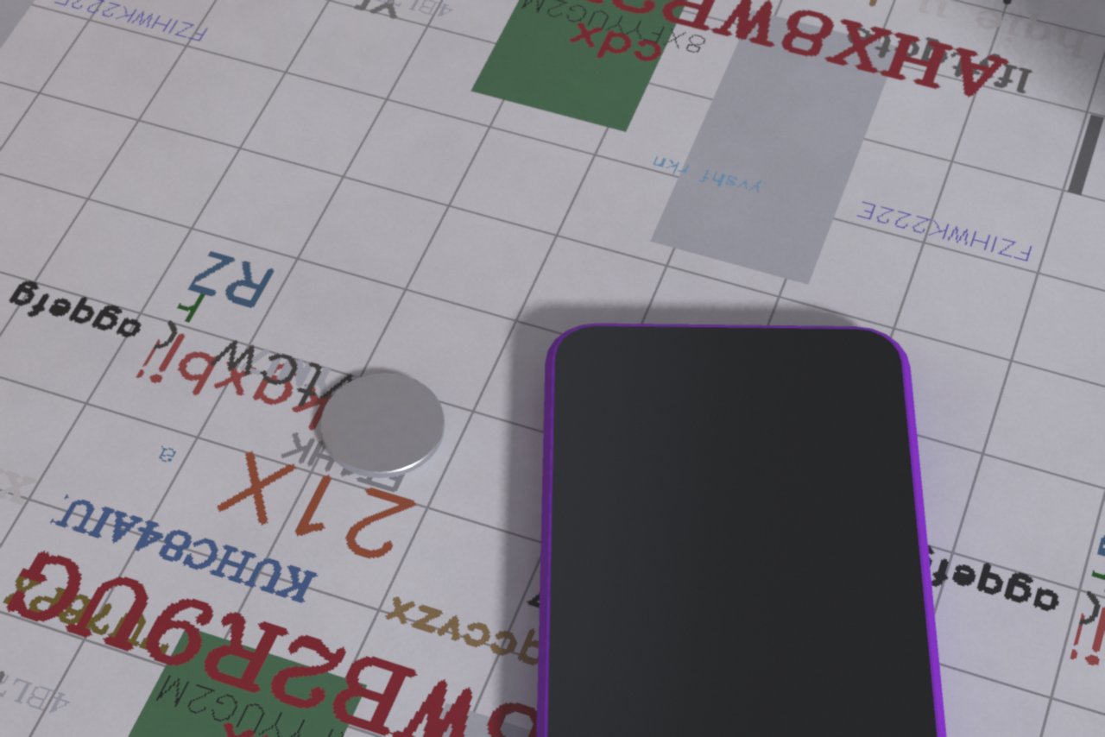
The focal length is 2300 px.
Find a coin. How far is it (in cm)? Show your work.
Position in the image: (382, 425)
Edge pixels: (321, 425), (444, 425)
Span in the image = 444 - 321 = 123 px
Physical span ≈ 2.4 cm
Depth = focal length · physical span / span in the image = 2300 · 2.4 / 123 = 44.9 cm
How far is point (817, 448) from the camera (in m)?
0.445
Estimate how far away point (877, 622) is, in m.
0.421
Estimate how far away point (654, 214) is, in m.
0.492
